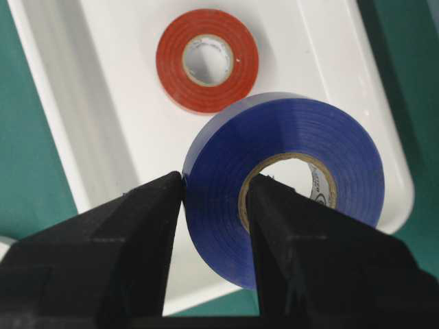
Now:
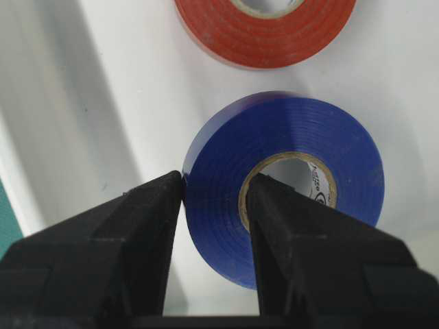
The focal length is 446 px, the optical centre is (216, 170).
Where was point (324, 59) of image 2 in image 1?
hidden
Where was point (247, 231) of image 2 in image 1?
moved
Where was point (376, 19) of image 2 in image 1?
[275, 86]
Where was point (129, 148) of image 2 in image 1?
[131, 161]
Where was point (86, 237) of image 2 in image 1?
on the gripper
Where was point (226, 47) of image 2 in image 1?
[188, 102]
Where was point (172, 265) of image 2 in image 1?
hidden
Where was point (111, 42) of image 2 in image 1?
[122, 100]
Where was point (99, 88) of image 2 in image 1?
[115, 126]
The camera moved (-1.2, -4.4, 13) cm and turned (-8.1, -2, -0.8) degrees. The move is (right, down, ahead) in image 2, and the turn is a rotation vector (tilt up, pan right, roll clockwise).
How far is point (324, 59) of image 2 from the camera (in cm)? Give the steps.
Match in image 1: hidden, so can't triangulate
Depth ≈ 19.5 cm
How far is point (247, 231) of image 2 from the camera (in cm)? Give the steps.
Match in image 1: it moved, so can't triangulate
Depth ≈ 15.3 cm
